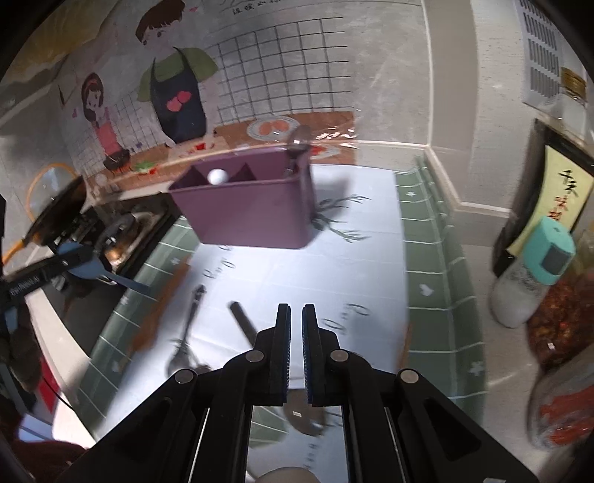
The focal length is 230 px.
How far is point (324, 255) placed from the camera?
28.1cm

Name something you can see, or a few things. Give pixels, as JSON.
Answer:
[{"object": "teal-capped shaker", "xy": [531, 275]}]

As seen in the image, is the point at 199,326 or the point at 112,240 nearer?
the point at 199,326

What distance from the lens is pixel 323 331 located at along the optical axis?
0.097 meters

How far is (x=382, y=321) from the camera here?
0.681 ft

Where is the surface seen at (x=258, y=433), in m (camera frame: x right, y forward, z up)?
(-0.032, 0.149, -0.155)

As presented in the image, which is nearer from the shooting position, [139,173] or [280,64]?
[280,64]

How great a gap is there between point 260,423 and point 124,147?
2.684 feet

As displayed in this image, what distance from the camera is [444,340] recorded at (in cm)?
17.5

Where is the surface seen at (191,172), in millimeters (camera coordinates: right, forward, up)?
(-158, 306, 121)

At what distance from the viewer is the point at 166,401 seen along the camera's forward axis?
0.050 metres

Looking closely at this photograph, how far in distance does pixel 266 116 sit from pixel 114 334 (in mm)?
474

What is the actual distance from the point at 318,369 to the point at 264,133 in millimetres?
469

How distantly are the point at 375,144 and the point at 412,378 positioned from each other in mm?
422

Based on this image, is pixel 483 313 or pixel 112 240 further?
pixel 112 240

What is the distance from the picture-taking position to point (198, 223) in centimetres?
30.4

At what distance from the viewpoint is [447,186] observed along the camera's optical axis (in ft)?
0.844

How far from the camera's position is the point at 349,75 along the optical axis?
0.304 metres
